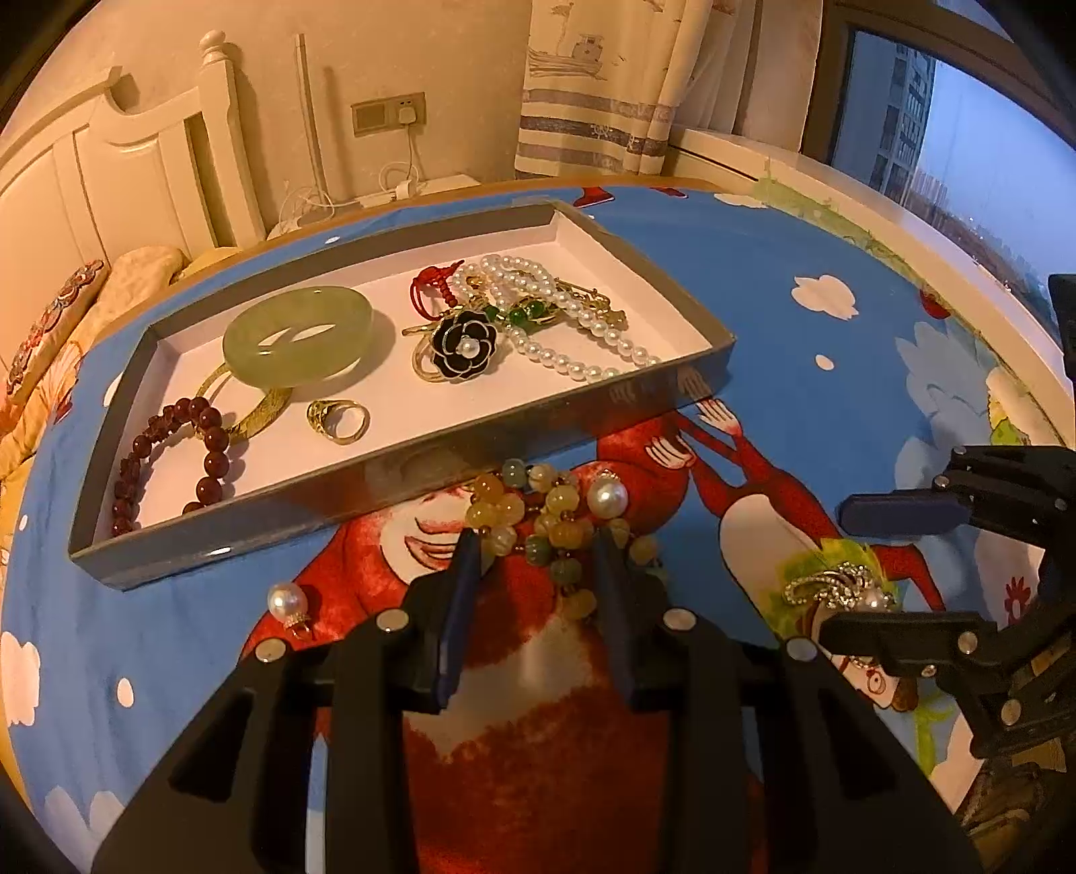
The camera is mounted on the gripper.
<question>Which way should the loose pearl earring slide to get farther from the centre of the photo, left or right?</question>
<answer>left</answer>
<question>If the loose pearl earring is struck on the side facing toward the pearl drop, which way does it get knocked from the camera's view, right or left?</question>
<answer>left</answer>
<question>In a depth map from this camera where larger values mean farther, would the black flower brooch have a smaller value than the loose pearl earring?</question>
<answer>no</answer>
<question>Does reaching the black flower brooch with the camera take a longer move than reaching the loose pearl earring?</question>
<answer>yes</answer>
